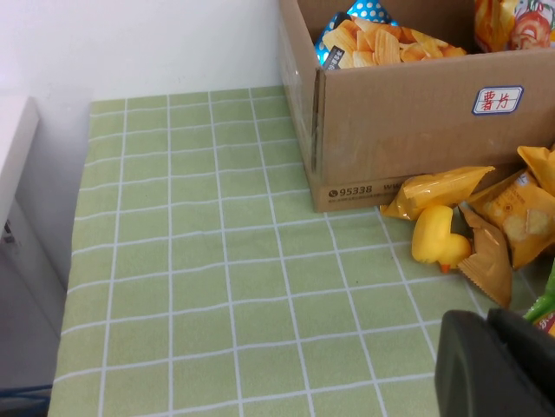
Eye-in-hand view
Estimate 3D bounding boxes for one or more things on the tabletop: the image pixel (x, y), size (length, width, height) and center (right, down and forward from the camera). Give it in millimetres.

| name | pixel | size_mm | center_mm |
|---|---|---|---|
| yellow snack packet | [452, 188] | [79, 32, 68] | [132, -1, 450] |
| yellow rubber duck | [433, 241] | [44, 39, 39] | [133, 30, 440] |

